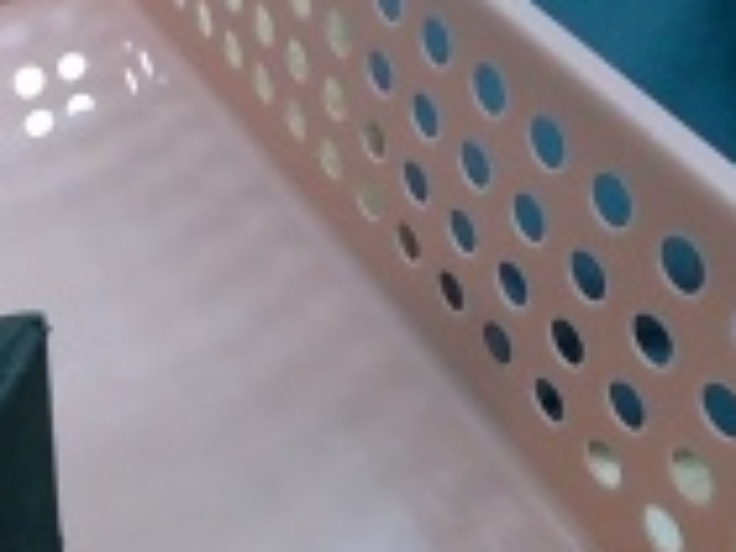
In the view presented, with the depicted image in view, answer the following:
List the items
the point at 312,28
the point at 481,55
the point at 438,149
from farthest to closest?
the point at 312,28, the point at 438,149, the point at 481,55

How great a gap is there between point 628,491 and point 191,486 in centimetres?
8.0

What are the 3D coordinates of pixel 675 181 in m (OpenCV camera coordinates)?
(0.041, -0.013, 0.156)

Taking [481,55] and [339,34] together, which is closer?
[481,55]

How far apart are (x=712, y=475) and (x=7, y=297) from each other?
15.2cm

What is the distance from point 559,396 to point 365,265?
0.198 ft

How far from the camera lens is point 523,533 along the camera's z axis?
207mm

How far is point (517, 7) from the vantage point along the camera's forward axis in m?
0.179

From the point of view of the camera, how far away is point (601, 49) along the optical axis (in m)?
0.255

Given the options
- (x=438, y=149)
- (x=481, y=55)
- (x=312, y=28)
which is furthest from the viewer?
(x=312, y=28)

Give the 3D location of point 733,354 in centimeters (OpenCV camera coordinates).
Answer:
(4.9, 1.1, 15.7)

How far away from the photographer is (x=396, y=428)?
0.223 meters

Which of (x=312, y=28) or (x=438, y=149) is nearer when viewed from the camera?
(x=438, y=149)

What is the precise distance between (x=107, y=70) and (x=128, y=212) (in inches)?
2.11

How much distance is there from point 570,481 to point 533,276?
1.51 inches

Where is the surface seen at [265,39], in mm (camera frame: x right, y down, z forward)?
(-23, -52, 254)

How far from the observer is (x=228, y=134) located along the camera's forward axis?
0.924 ft

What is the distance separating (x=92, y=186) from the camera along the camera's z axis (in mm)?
269

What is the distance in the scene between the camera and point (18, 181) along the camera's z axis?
27.0cm

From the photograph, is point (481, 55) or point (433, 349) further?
point (433, 349)

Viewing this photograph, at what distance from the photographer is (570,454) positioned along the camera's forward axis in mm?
200

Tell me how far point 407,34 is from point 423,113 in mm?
15

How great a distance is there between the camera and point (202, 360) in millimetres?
234
